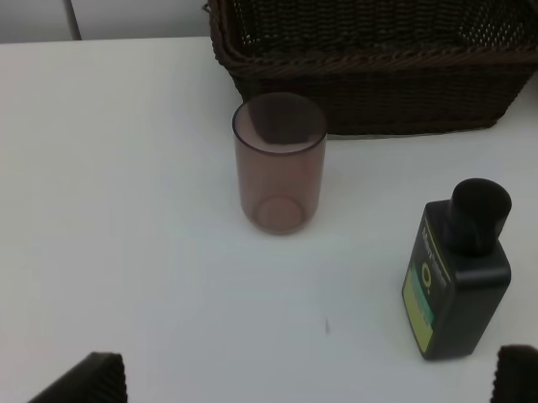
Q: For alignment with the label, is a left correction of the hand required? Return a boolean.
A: False
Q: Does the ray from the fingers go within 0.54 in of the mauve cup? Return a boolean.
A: False
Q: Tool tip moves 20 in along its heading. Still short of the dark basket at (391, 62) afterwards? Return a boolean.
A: False
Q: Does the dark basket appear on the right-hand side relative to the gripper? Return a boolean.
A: True
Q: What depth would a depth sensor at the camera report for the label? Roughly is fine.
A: 15 in
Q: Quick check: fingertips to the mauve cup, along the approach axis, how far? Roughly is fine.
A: 13 in
